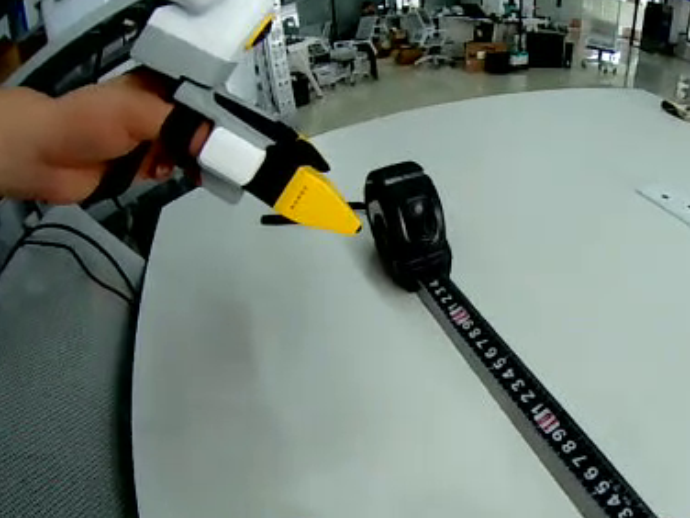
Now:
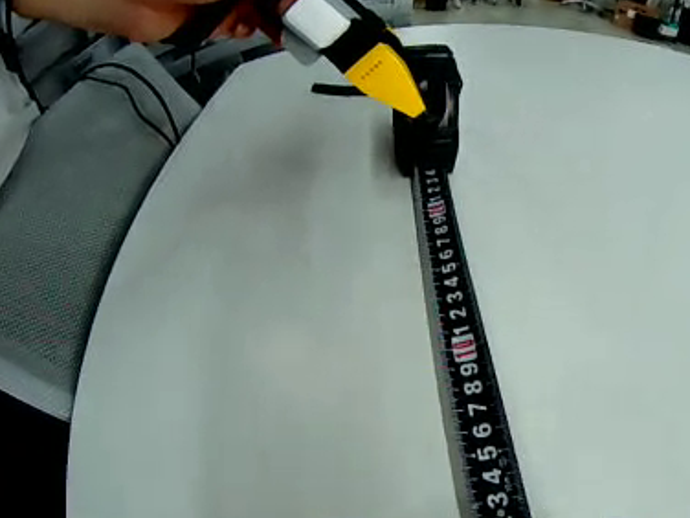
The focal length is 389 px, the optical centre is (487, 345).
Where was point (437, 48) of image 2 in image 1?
[404, 169]
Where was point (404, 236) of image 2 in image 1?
[439, 346]
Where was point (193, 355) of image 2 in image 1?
[293, 513]
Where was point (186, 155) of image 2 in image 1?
[152, 308]
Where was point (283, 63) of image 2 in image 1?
[209, 200]
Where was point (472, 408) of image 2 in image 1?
[576, 461]
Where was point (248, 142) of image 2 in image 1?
[225, 290]
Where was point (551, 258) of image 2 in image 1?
[563, 327]
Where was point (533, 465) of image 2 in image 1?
[629, 482]
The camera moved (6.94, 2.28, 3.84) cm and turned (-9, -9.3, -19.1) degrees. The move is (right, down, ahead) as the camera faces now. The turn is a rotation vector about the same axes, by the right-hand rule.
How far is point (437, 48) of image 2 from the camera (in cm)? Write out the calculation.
Same point in image 1: (404, 169)
Lens distortion: too large to triangulate
Depth by eye ~ 20.6 cm
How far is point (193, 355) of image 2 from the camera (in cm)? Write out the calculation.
Same point in image 1: (293, 513)
Lens distortion: too large to triangulate
Depth by eye ~ 17.6 cm
